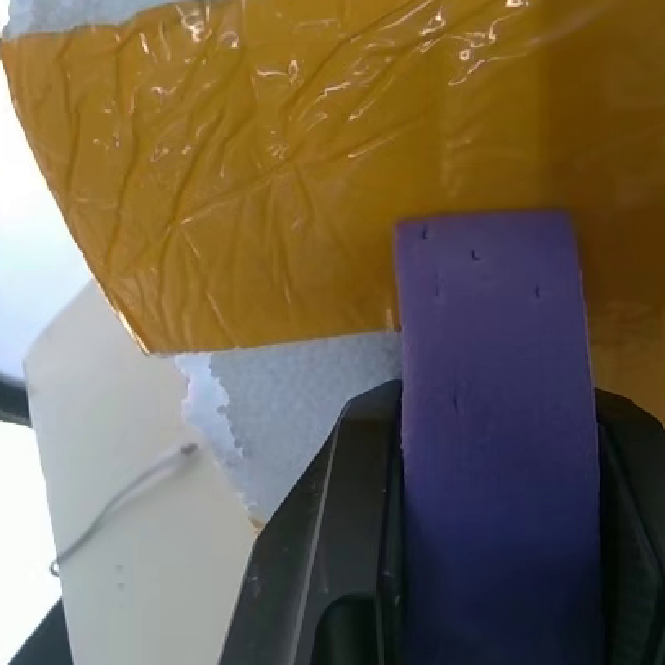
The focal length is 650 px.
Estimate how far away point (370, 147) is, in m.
0.08
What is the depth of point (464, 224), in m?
0.08
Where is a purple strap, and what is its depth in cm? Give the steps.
Location: (487, 332)
Edge pixels: (404, 478), (599, 475)
Size in pixels = sqrt((599 - 404)^2 + (478 - 475)^2) = 195 px
Physical size: about 2.1 cm
Depth = focal length * physical size / size in pixels = 650 * 2.1 / 195 = 7.0 cm
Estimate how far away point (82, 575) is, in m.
0.41
